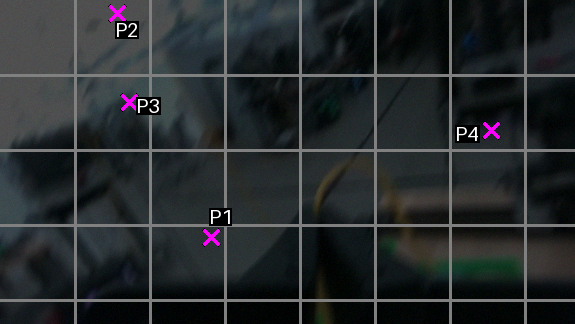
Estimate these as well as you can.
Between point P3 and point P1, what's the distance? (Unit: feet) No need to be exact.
11
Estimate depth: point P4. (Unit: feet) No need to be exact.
9
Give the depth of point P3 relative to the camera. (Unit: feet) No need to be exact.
16
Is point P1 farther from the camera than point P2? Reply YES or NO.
NO
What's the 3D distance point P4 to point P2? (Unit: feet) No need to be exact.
17
